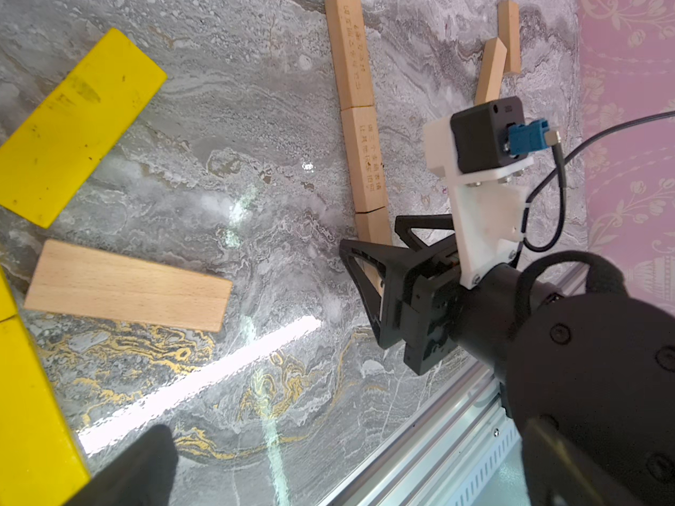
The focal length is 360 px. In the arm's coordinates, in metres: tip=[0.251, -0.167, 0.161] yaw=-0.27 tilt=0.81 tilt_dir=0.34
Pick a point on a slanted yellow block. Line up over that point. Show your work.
Slanted yellow block: pixel (38, 168)
Going straight down, the gripper lands at: (189, 324)
Offset right in the image ≈ -0.060 m
Offset up in the image ≈ 0.075 m
Image right, in the arm's axes = (cos(yaw), sin(yaw)) = (cos(-0.27), sin(-0.27)) = (0.964, -0.267)
Image up, in the arm's axes = (-sin(yaw), cos(yaw)) = (0.267, 0.964)
Move = offset right · image right + offset up · image up = -0.060 · (0.964, -0.267) + 0.075 · (0.267, 0.964) = (-0.038, 0.088) m
New position = tip + move = (0.251, -0.167) + (-0.038, 0.088) = (0.213, -0.079) m
Distance to move = √((-0.038)² + 0.088²) = 0.096 m
Lined up already (within 0.02 m)? 0.096 ≥ 0.02, so no
